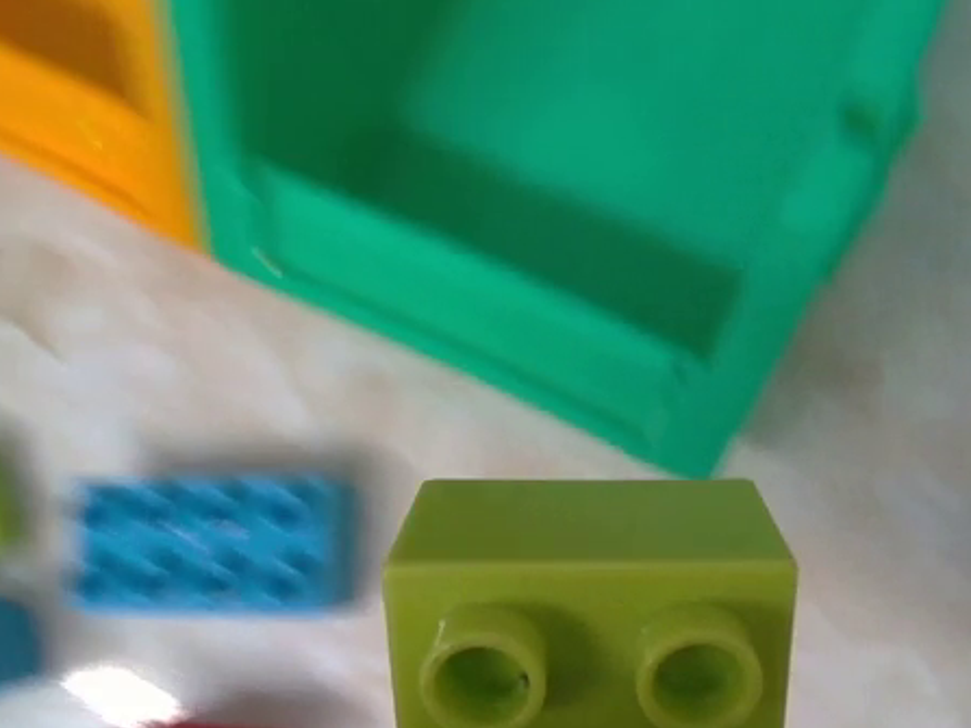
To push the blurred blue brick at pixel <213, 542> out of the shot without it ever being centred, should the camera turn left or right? right
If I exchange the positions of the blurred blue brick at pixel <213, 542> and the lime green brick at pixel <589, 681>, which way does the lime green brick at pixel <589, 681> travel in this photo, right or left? left
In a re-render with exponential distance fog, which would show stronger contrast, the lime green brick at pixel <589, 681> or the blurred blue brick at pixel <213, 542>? the lime green brick
